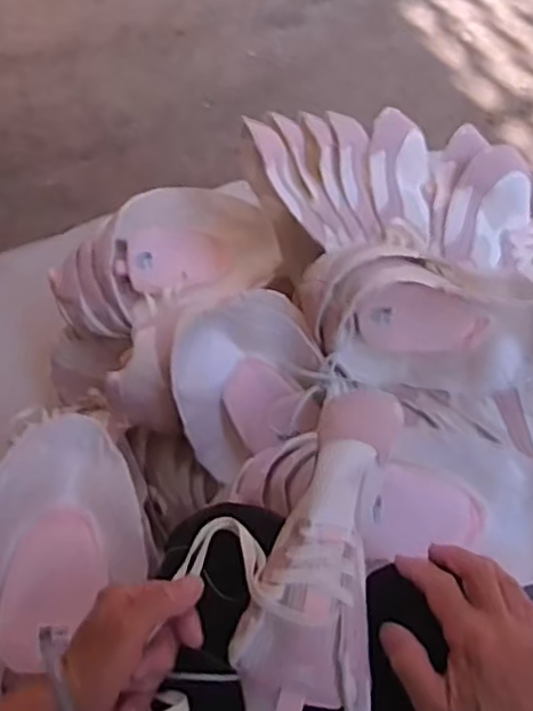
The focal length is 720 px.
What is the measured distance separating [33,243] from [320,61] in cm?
58.9

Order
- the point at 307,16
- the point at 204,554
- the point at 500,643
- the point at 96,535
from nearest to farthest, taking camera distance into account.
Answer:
the point at 500,643
the point at 204,554
the point at 96,535
the point at 307,16

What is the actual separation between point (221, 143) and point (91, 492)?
0.78 metres

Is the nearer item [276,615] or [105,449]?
[276,615]

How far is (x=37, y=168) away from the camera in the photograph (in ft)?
3.91

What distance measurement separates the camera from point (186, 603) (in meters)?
0.46

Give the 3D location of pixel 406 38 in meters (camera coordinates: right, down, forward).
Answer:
(0.260, -0.587, 1.332)

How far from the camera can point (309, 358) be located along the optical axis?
0.72 m

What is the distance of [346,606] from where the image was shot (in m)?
0.44

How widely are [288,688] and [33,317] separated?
77.4cm

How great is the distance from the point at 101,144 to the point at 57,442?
0.76 metres

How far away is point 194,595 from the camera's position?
46.4cm

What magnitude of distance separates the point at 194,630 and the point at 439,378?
1.260ft

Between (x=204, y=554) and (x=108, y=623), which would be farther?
(x=204, y=554)

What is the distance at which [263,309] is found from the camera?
72.7 centimetres

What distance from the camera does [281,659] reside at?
43.5 cm

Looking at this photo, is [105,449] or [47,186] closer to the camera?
[105,449]

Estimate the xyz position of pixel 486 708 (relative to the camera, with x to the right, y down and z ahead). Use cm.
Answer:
(12.6, 20.2, 41.1)

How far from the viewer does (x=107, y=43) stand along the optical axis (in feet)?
4.45

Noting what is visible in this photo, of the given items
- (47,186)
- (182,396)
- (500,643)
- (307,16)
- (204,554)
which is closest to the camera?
(500,643)

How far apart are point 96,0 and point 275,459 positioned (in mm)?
1150

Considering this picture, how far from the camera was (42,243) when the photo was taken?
1.10 m

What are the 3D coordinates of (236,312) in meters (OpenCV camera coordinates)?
(-0.030, -0.044, 0.729)
